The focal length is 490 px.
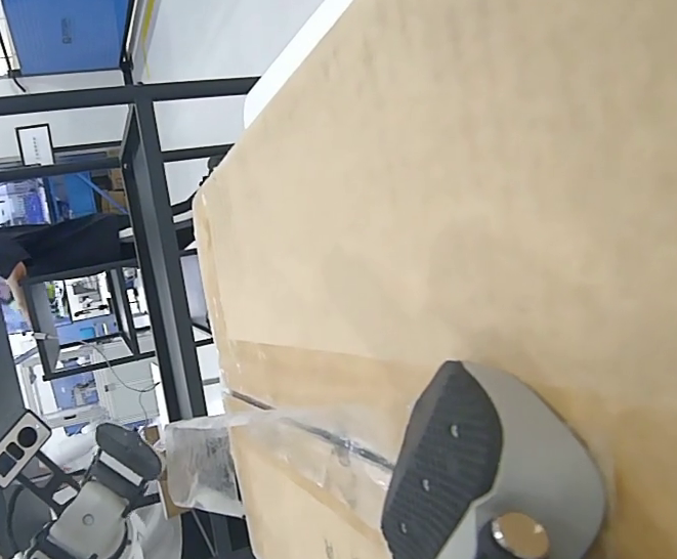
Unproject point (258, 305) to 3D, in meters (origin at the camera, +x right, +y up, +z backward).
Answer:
(-0.039, -0.015, -0.234)

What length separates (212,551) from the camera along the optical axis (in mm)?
761

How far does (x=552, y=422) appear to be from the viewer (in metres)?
0.090

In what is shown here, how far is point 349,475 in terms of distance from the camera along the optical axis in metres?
0.171

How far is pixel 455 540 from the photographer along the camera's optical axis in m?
0.080

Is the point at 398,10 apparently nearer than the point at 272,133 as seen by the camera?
Yes

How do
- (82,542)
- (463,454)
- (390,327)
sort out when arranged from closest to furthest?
1. (463,454)
2. (390,327)
3. (82,542)

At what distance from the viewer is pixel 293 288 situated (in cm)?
19.3

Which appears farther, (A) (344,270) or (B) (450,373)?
(A) (344,270)

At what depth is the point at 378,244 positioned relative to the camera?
13.9 centimetres

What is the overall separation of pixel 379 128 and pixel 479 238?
0.040 metres

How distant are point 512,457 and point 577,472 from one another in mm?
11

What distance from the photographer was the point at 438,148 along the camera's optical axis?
0.113m

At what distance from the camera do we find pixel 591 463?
86mm

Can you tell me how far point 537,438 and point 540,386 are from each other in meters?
0.014

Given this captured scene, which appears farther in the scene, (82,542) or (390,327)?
(82,542)

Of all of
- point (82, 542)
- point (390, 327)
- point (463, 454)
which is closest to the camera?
point (463, 454)

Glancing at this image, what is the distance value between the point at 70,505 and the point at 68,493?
31 millimetres

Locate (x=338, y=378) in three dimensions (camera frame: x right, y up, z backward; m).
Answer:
(-0.001, -0.036, -0.170)

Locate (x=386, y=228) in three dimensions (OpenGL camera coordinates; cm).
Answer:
(1.2, 1.1, -13.5)

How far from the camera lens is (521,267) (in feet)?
0.327
